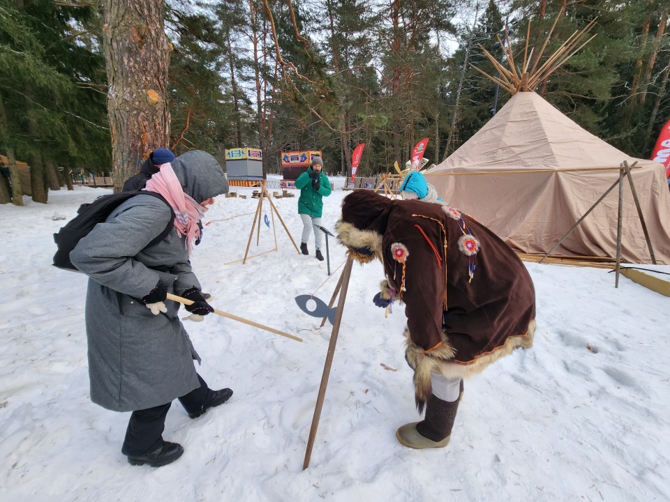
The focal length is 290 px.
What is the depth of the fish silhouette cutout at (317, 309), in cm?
250.2
